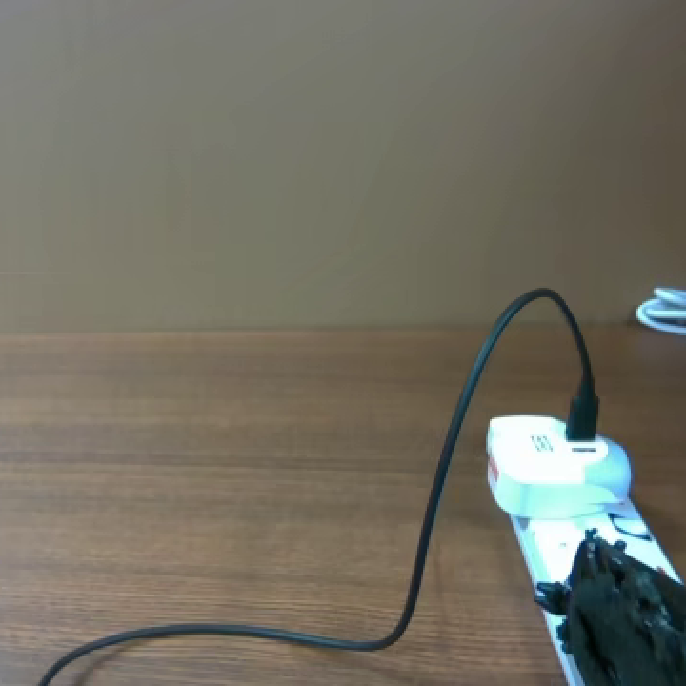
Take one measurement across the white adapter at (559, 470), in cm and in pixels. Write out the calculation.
Actual size ≈ 5.4 cm
Edge pixels: (559, 420), (559, 517)
Apparent size = 517 − 420 = 97 px
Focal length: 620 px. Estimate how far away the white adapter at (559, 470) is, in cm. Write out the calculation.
Distance from the camera = focal length × actual size ÷ apparent size = 620 × 5.4 ÷ 97 = 34.5 cm
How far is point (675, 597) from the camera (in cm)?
7.3
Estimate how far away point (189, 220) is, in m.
0.61
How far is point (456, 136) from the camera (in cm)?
55.4
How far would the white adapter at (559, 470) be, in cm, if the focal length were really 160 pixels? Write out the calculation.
Distance from the camera = focal length × actual size ÷ apparent size = 160 × 5.4 ÷ 97 = 8.9 cm
